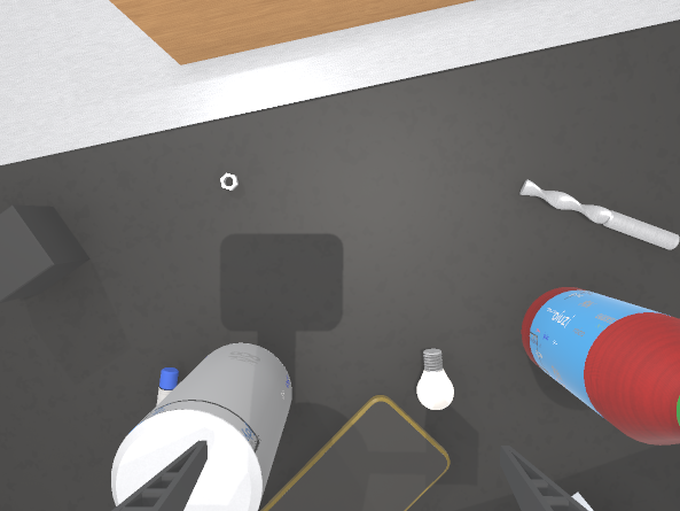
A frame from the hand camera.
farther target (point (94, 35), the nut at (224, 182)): point (94, 35)
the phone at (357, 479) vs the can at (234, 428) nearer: the can
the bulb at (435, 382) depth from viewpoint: 30.8 centimetres
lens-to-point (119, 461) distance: 20.9 centimetres
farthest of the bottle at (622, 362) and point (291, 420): point (291, 420)
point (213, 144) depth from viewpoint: 31.9 centimetres
